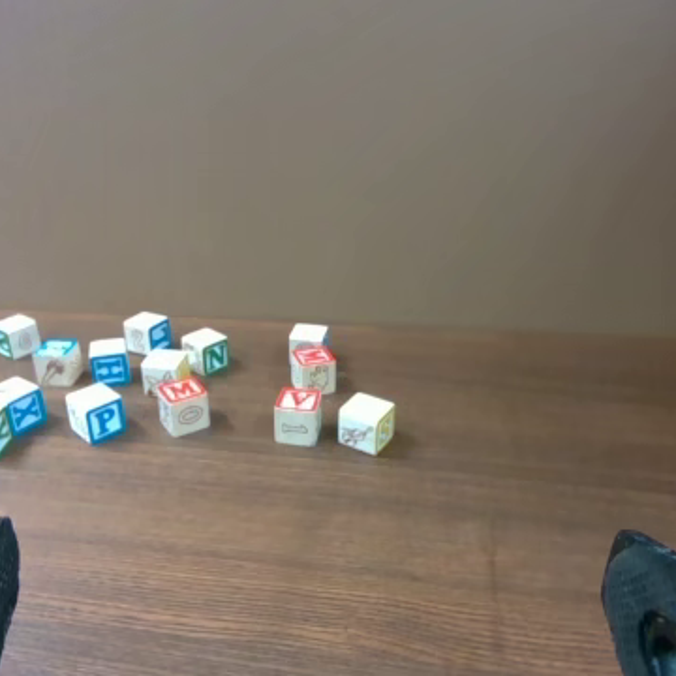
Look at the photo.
Input: Give me the depth of the red-faced cube at pixel x=181, y=395. A rough figure will do.
Output: Roughly 18 in.
Input: Distance, please: fingertips to the pale wooden letter cube at pixel x=299, y=402. A rough figure will do.
Output: Roughly 14 in.
Input: Could you tell me how far to the left or right the red-faced cube at pixel x=181, y=395 is from the fingers? A rough figure will do.
Output: Left 4 in.
